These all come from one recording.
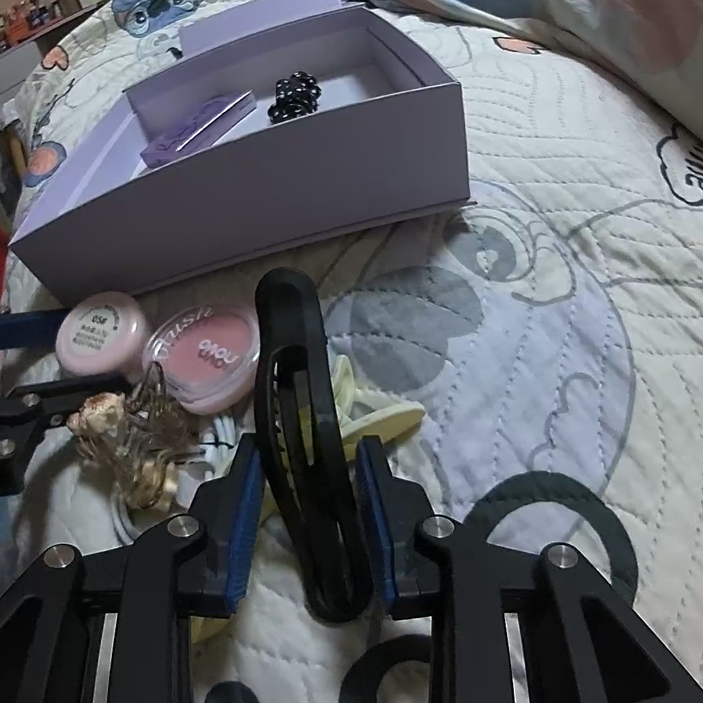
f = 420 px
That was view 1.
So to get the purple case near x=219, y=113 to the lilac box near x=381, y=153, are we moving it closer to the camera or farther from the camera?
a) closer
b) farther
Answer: a)
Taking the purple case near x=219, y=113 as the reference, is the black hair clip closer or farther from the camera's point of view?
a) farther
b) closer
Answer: b)
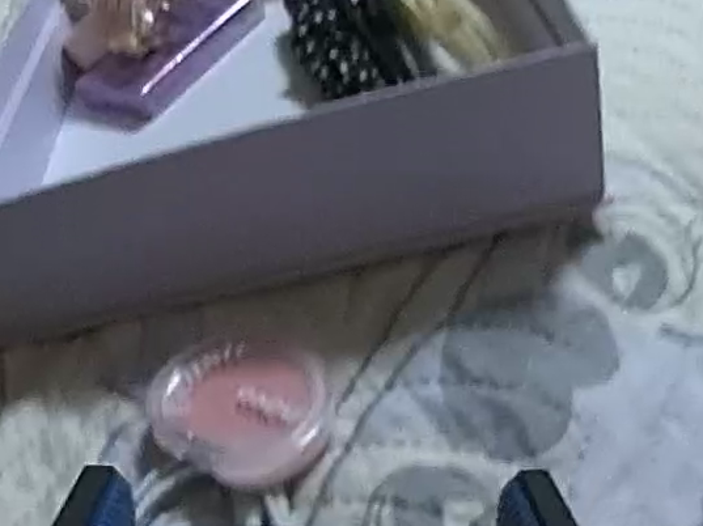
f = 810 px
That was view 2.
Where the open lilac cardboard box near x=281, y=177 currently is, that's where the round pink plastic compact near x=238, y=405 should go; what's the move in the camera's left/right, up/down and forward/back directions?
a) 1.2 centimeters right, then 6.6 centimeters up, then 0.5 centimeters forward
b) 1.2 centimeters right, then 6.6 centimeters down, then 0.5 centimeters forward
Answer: a)
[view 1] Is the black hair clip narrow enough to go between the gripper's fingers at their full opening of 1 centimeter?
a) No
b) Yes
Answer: a)
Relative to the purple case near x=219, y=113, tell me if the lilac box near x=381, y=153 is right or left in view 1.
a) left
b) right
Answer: b)
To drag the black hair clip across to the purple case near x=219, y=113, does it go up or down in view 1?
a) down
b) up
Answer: b)
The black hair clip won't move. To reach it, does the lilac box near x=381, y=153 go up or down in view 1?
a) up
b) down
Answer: b)
